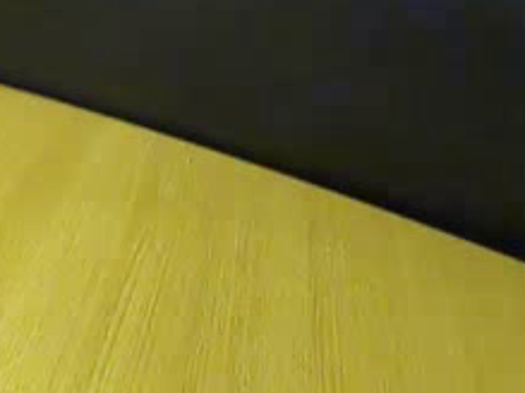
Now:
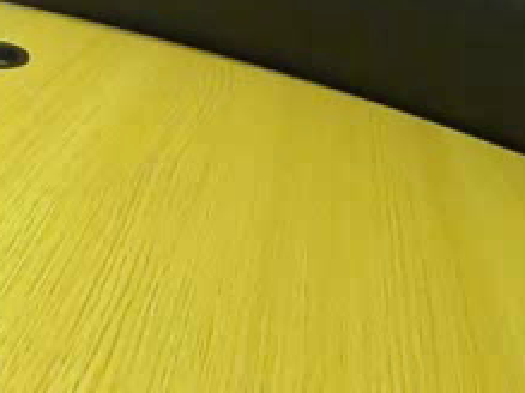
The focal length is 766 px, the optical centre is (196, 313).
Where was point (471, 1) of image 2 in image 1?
out of view
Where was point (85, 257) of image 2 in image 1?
out of view
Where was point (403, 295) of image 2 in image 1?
out of view
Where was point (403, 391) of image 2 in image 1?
out of view
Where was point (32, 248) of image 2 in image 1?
out of view
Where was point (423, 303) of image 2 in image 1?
out of view
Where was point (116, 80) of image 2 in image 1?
out of view
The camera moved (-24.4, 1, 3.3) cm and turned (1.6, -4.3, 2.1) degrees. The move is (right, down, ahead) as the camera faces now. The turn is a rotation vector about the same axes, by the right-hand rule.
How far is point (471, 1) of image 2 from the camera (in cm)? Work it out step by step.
In image 1: out of view, so can't triangulate
Depth by eye ≈ 52.3 cm
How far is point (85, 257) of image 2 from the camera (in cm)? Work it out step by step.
In image 1: out of view, so can't triangulate
Depth by eye ≈ 32.4 cm
